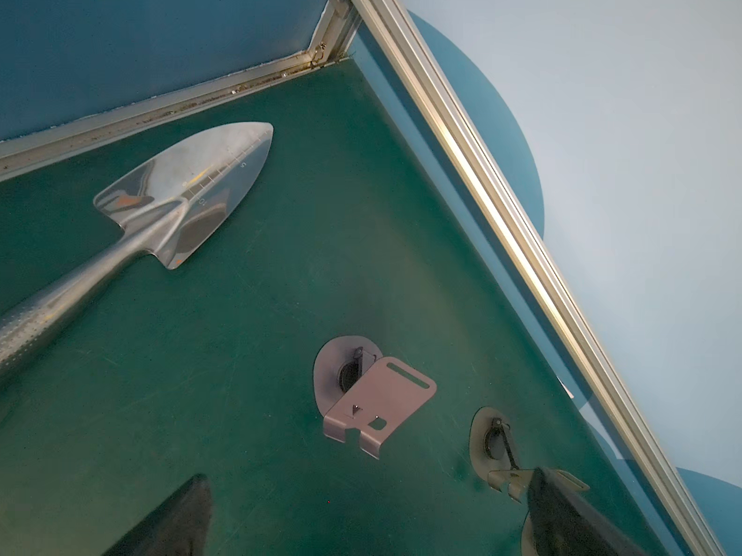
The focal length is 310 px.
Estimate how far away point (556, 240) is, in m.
0.396
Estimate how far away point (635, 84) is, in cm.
28.1
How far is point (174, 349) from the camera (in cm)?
23.6
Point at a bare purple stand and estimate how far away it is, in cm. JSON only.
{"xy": [378, 403], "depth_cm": 24.9}
